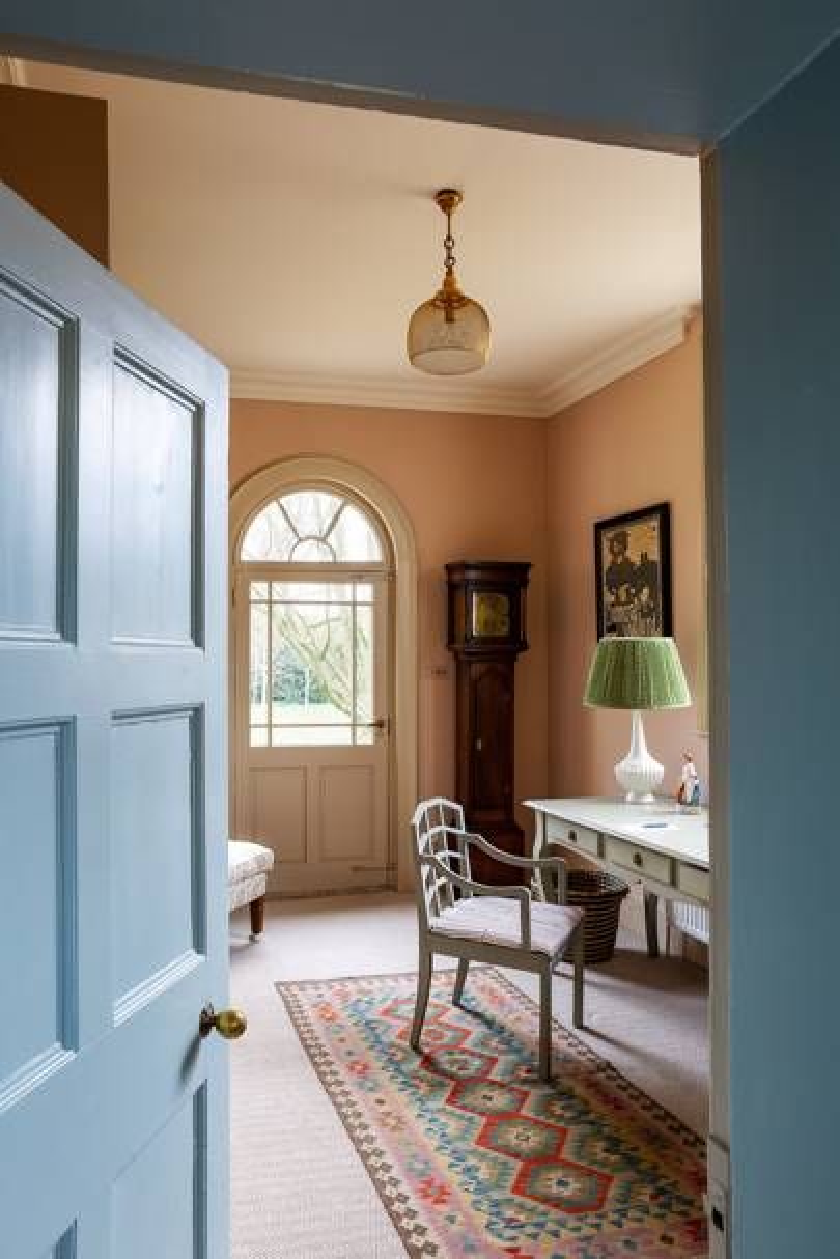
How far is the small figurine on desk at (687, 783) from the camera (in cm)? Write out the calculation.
Opposite edges: (691, 754), (685, 807)
Physical size ≈ 23.0 cm
Apparent size = √((691 − 685)² + (807 − 754)²) = 53 px
Focal length ≈ 990 px
Depth = focal length × physical size ÷ apparent size = 990 × 23.0 ÷ 53 = 429.6 cm
